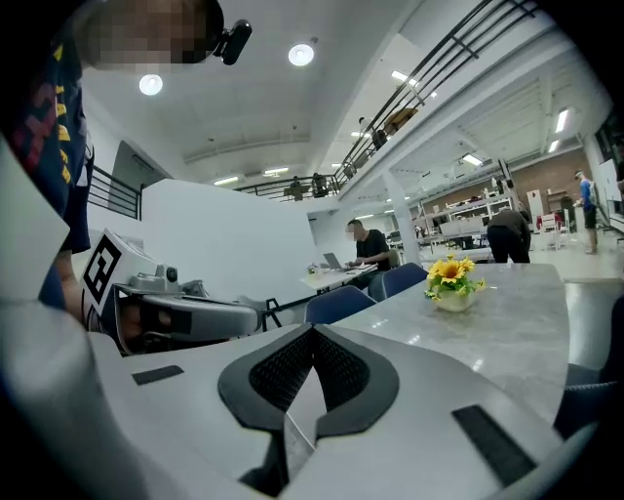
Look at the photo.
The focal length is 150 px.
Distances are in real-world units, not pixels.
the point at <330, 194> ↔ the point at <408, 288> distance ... 193.0 in
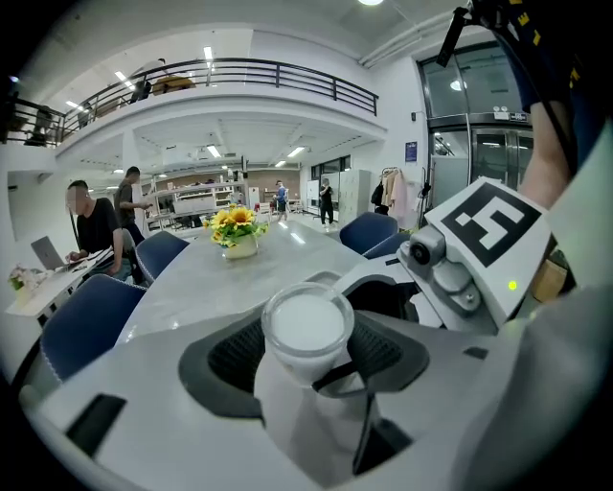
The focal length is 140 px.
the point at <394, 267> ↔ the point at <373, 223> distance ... 31.3 in
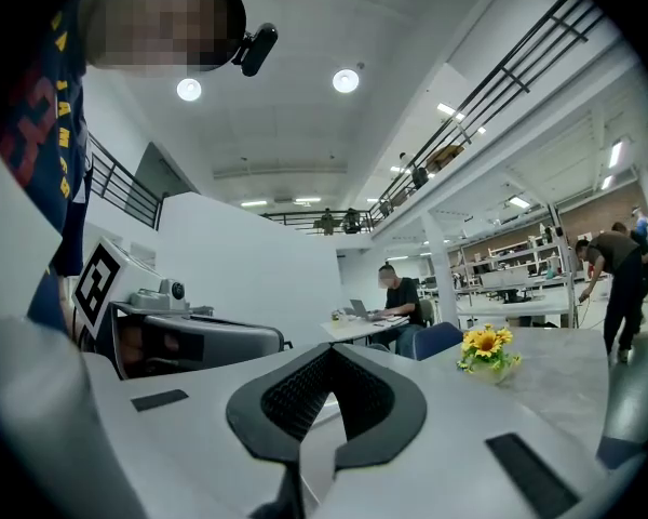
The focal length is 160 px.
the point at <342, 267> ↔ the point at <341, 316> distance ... 141.8 in
